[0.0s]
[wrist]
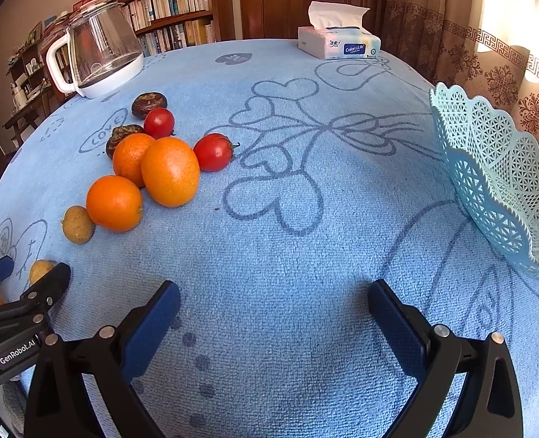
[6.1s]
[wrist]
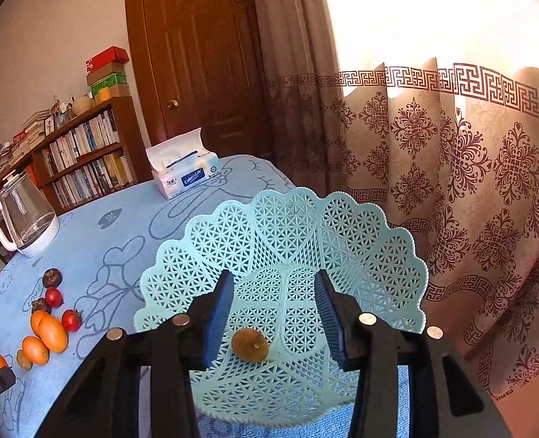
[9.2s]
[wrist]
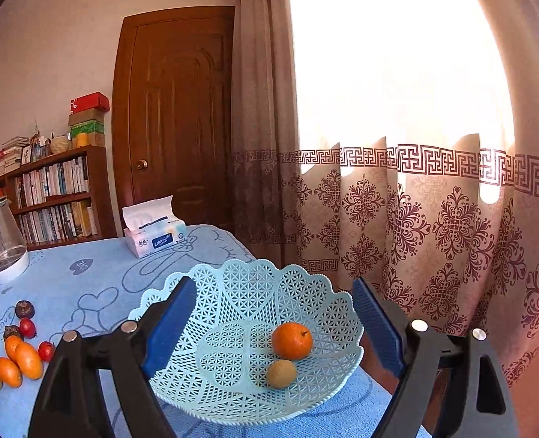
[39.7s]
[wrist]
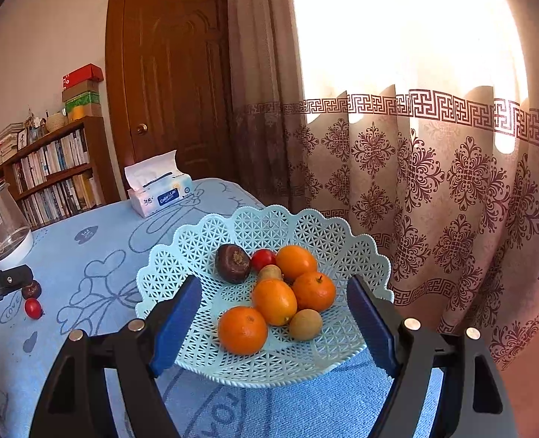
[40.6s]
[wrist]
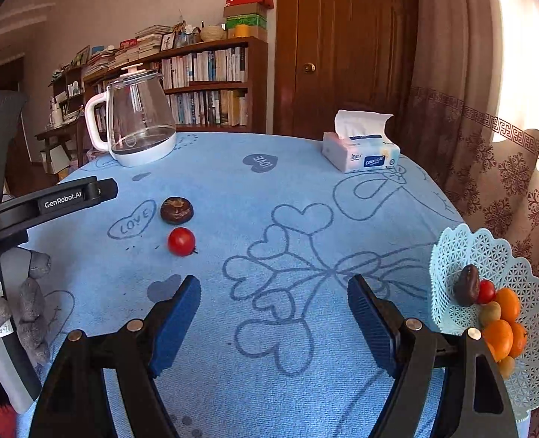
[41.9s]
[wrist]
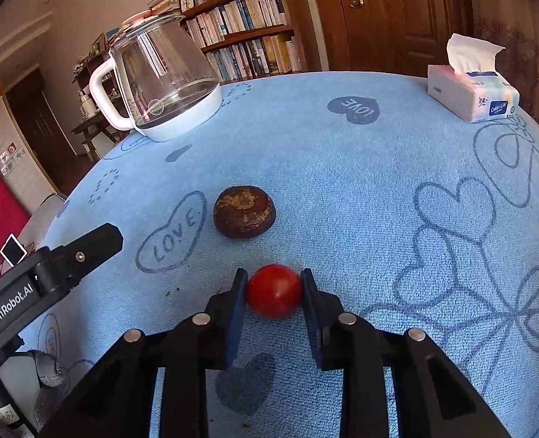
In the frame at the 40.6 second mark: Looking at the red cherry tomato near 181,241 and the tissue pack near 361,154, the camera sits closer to the red cherry tomato.
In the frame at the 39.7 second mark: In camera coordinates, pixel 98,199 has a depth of 106.2 centimetres.
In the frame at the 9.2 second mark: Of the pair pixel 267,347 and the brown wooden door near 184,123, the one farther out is the brown wooden door near 184,123.
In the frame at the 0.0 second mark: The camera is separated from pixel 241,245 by 12.4 centimetres.
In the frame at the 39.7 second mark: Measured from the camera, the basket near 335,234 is 24.8 centimetres away.
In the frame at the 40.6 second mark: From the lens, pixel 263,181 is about 34.5 centimetres away.
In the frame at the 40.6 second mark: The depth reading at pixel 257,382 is 13.3 centimetres.
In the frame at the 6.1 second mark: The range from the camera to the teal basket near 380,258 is 18.4 centimetres.
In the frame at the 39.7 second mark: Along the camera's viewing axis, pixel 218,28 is 105.6 centimetres out.
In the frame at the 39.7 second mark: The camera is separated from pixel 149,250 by 30.6 centimetres.
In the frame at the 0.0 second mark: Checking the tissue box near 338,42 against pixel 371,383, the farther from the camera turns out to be the tissue box near 338,42.
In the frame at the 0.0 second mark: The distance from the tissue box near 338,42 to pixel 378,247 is 34.4 centimetres.
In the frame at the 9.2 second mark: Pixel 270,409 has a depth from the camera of 12.8 centimetres.
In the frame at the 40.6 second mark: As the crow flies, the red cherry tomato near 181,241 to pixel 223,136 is 35.2 centimetres.
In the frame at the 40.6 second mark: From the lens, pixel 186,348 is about 15.0 centimetres away.
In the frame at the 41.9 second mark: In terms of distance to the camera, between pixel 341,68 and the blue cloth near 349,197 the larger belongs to pixel 341,68.
